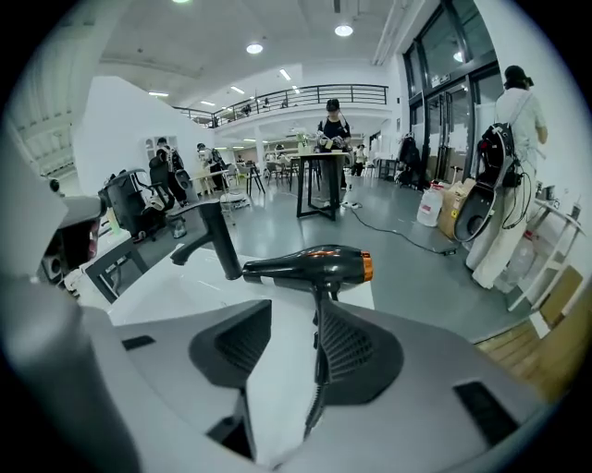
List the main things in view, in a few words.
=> hair dryer, black faucet, tables, people, plastic jug, backpacks, railing
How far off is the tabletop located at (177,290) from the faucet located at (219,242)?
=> Roughly 0.18 m.
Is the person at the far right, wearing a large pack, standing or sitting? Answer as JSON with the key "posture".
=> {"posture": "standing"}
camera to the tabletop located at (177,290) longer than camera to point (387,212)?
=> No.
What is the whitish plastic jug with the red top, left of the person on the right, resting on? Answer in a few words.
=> the grey floor
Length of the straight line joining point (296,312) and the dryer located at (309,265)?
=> Best guess: 0.09 m.
